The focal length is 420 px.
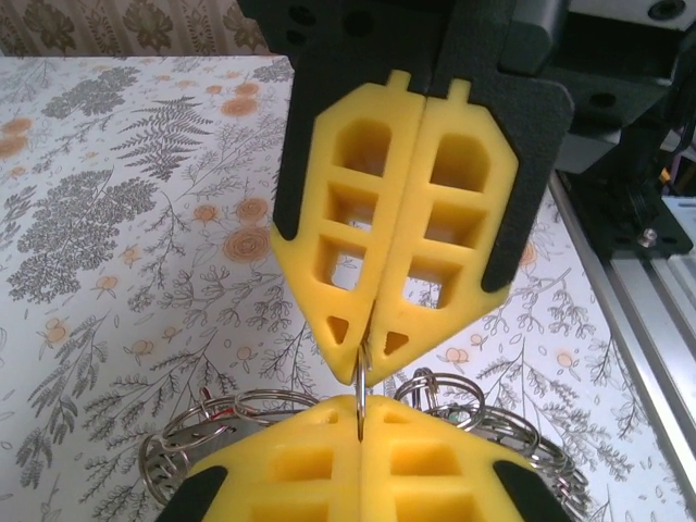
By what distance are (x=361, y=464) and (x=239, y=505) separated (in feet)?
0.06

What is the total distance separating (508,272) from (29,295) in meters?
0.34

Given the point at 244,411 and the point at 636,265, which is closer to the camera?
the point at 244,411

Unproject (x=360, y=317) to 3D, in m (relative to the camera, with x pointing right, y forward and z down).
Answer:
(0.002, 0.091, 0.012)

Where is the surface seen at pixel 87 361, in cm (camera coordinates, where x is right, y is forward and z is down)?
(-16.9, 26.8, 6.4)

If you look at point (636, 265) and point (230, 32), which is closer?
point (636, 265)

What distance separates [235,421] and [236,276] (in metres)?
0.11

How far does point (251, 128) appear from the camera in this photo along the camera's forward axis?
1.457 ft

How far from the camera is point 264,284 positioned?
308 millimetres

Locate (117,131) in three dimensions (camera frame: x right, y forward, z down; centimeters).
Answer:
(-24.8, 44.6, -13.9)

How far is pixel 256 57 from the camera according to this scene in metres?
0.56

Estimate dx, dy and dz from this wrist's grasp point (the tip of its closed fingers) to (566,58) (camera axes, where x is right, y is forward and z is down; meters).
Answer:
(0.048, 0.004, -0.082)

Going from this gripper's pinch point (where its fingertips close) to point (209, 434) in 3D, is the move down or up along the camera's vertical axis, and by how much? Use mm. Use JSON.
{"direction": "down", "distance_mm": 60}

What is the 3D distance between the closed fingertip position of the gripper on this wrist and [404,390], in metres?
0.16

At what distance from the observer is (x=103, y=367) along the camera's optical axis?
0.871 ft

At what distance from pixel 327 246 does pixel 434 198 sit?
2.7cm

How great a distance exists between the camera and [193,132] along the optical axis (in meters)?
0.44

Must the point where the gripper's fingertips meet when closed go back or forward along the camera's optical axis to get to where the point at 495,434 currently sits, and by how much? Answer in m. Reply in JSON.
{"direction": "forward", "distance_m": 0.124}

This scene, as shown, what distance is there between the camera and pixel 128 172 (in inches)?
15.68

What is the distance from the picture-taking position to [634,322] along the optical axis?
0.923 ft

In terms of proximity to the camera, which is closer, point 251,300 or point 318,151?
point 318,151

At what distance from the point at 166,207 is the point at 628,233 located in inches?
14.82

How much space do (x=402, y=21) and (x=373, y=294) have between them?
0.176ft

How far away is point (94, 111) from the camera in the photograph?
47.5 cm

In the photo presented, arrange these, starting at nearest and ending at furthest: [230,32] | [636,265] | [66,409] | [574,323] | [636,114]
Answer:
[636,114] → [66,409] → [574,323] → [636,265] → [230,32]

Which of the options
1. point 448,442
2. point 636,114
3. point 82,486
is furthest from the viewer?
point 82,486

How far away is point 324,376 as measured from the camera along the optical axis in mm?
259
